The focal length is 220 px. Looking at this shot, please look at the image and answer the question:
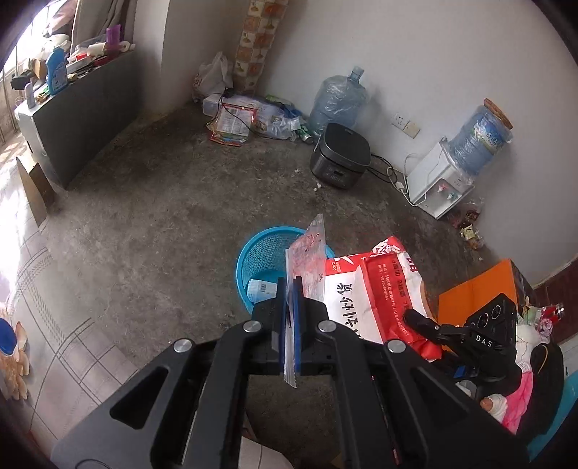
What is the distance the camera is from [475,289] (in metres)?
0.674

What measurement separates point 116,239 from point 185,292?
1.041 feet

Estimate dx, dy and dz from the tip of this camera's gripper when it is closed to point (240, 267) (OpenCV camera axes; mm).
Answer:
(-106, 46, 329)

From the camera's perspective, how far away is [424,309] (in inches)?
8.40

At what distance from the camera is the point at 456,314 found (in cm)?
71.2

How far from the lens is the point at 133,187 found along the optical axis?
2.281 feet

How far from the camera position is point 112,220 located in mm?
604

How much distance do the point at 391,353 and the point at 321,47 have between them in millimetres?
1399

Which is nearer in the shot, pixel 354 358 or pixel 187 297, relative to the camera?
pixel 354 358

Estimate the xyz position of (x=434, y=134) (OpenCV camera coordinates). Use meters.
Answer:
(0.877, -0.588, 1.061)

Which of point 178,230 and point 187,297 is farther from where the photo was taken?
point 178,230

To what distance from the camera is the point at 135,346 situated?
45.4 cm

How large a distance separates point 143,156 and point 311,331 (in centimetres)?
102.1

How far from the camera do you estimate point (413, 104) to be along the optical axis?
0.998 meters

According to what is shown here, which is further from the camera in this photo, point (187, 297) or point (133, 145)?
point (133, 145)

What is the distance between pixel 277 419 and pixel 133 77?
149.2 cm

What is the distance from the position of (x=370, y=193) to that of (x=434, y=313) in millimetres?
698

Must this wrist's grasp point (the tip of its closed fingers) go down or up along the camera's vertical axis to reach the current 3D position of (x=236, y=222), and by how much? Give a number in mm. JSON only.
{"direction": "up", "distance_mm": 60}

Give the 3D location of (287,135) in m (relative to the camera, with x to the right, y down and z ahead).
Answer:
(-0.019, -0.490, 1.082)

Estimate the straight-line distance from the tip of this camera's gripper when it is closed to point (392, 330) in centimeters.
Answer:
14.9

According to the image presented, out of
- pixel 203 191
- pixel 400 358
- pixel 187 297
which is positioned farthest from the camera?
pixel 203 191

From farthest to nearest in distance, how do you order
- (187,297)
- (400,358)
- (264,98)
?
(264,98), (187,297), (400,358)

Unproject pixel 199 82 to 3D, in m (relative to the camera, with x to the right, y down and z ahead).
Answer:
(-0.499, -0.810, 0.944)

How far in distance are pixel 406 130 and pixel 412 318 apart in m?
1.305

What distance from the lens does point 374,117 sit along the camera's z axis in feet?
3.808

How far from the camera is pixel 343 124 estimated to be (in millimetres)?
1060

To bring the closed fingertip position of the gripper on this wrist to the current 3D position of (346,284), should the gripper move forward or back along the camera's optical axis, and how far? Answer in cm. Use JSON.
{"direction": "forward", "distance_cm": 10.9}
